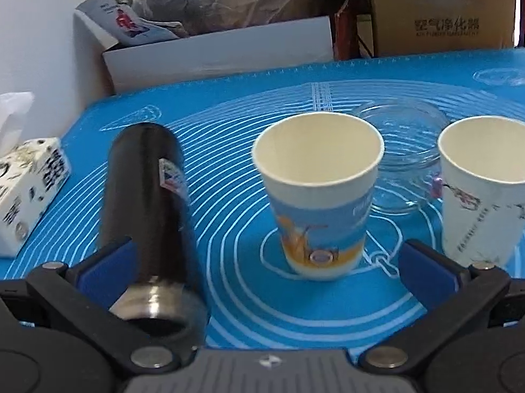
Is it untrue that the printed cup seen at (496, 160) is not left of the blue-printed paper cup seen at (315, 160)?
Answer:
no
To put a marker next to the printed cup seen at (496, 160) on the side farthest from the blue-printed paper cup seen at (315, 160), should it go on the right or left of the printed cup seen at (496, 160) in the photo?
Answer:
right
